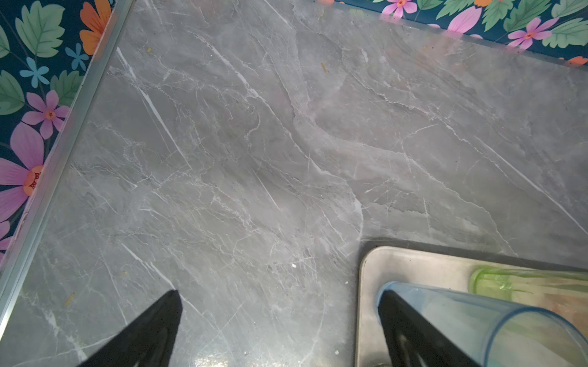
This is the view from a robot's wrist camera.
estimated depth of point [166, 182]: 0.266m.
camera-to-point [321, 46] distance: 0.334m.
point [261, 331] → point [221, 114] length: 0.268m.
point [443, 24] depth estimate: 0.383m.
